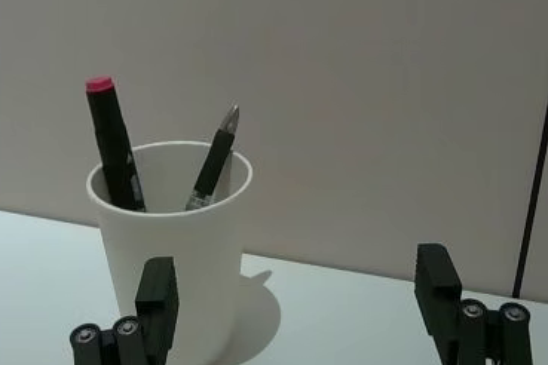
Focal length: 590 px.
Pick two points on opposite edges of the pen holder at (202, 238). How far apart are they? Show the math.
Physical span ≈ 13.1 cm
Edges: (159, 142), (218, 357)
Apparent span = √((218 - 159)² + (357 - 142)²) = 223 px
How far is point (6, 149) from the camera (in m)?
0.477
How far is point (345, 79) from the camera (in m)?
0.377
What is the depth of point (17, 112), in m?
0.460
